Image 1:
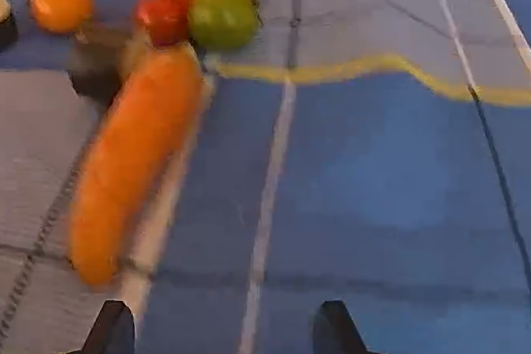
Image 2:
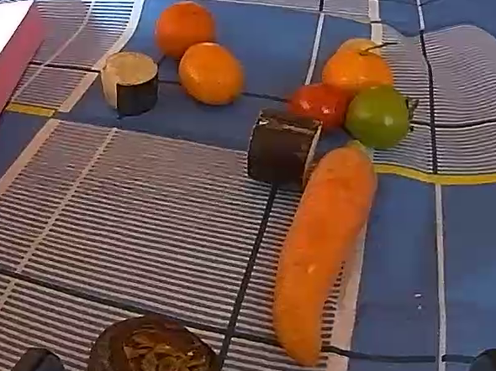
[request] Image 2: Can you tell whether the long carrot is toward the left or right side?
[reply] Right.
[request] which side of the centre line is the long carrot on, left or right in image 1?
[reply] Left.
